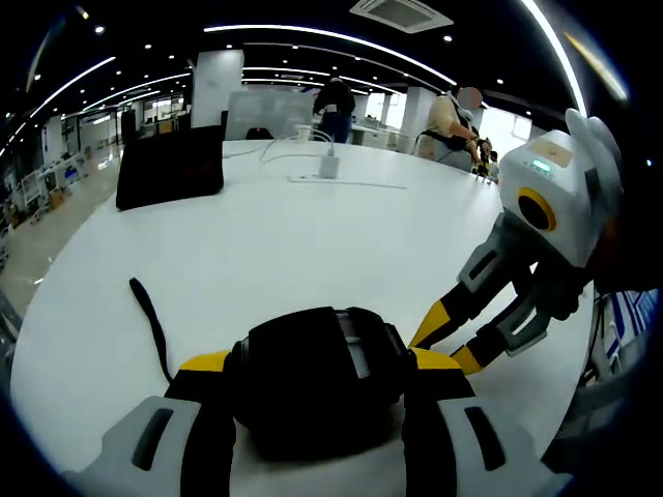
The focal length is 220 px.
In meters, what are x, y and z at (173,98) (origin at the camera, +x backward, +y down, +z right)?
(-3.280, -3.686, -3.659)

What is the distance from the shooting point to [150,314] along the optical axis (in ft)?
0.479

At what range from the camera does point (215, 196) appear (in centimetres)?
35.7

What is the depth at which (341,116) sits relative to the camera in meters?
2.181

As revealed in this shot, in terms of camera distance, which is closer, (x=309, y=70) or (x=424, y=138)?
(x=424, y=138)

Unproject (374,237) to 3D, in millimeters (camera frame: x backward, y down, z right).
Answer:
(-311, -22, 69)

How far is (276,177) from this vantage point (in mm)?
466

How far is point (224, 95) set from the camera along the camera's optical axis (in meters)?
3.481

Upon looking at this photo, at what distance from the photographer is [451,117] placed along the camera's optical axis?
106.3cm

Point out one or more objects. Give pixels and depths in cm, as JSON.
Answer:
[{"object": "case", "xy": [322, 378], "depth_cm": 7.0}]

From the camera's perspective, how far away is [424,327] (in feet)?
0.498

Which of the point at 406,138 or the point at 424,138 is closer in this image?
the point at 424,138

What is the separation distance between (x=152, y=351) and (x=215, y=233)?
17.9 centimetres

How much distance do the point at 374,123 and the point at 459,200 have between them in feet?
16.410

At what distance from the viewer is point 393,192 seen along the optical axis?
50.2cm

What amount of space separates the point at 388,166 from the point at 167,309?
79.6 centimetres

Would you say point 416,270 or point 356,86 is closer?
point 416,270

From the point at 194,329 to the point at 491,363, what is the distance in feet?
0.924
